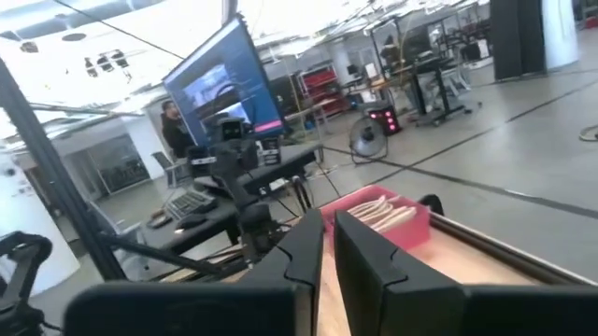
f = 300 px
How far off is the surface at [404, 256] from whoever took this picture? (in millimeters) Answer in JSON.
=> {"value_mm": 70}
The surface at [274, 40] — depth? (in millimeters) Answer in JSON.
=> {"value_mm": 5154}
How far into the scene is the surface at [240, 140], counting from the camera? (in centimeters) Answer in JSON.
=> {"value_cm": 63}
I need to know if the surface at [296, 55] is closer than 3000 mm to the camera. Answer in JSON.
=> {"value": false}
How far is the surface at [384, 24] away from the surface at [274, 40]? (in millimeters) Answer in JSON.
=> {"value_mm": 2003}
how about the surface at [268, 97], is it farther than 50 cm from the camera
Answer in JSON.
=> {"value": true}
